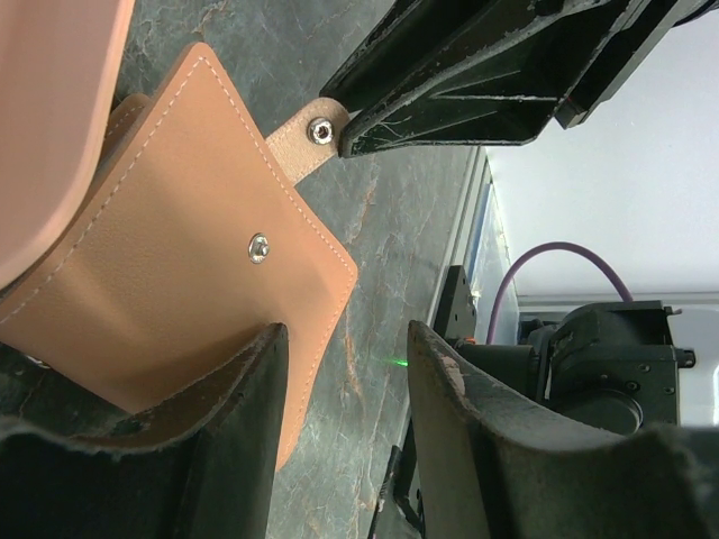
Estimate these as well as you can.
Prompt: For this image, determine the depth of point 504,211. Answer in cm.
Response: Point 504,211 is at a depth of 62.1 centimetres.

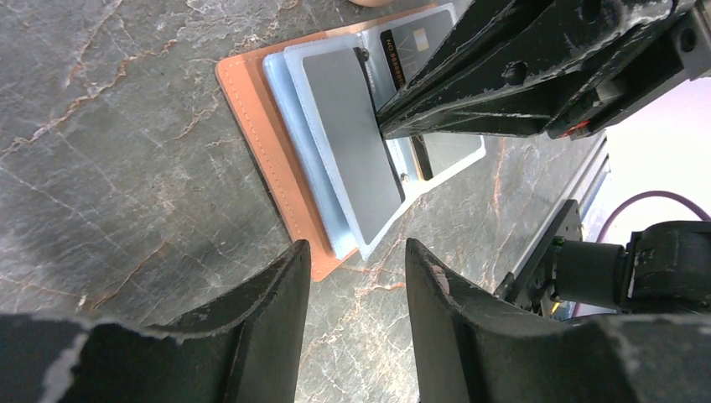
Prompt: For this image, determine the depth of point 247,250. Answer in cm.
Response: Point 247,250 is at a depth of 15.0 centimetres.

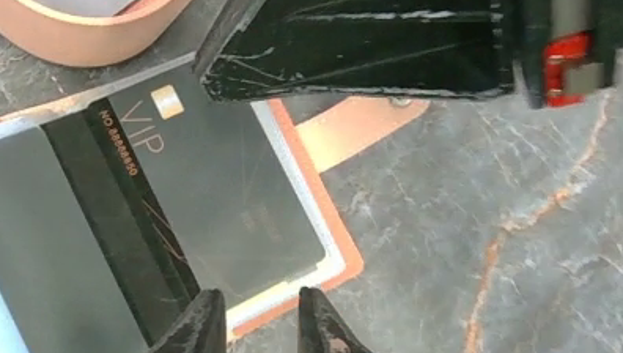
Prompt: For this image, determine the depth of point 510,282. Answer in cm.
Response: Point 510,282 is at a depth of 30.1 centimetres.

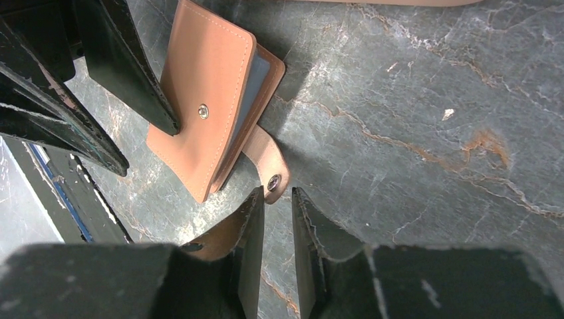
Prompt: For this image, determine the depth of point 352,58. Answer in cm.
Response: Point 352,58 is at a depth of 14.5 centimetres.

